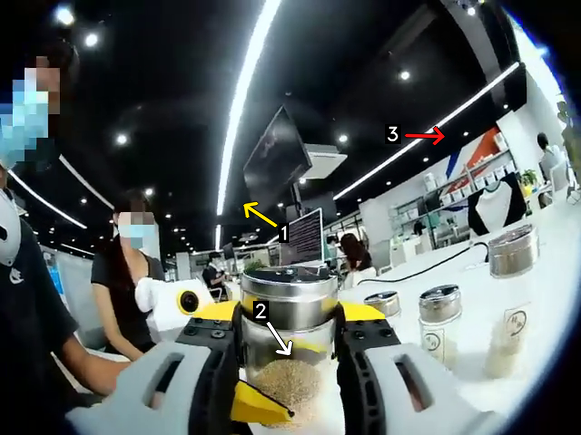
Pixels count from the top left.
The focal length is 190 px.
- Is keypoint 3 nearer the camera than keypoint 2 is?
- No
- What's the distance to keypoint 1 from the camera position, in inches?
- Depth: 207.0 in.
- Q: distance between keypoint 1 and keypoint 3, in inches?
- Around 222.5 in.
